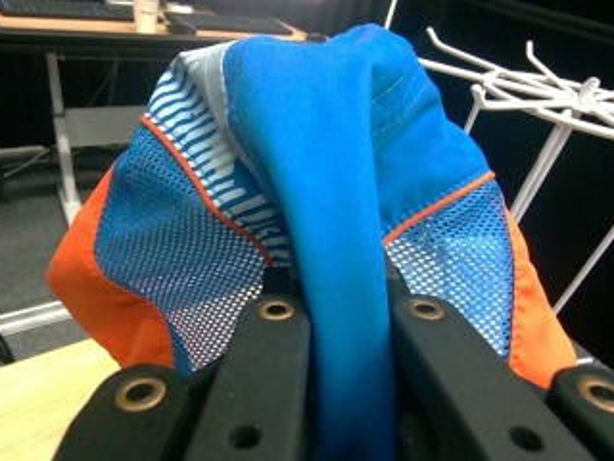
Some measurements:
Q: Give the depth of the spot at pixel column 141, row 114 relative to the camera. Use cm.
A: 154.1cm
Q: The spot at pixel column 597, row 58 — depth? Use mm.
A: 1079mm
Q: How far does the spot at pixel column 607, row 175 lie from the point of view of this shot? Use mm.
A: 1176mm
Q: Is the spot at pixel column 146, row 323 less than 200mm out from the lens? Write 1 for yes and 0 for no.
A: 1
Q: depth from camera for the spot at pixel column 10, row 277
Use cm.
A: 123.8cm
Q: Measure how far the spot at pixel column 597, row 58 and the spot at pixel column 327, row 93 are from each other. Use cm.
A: 129.3cm
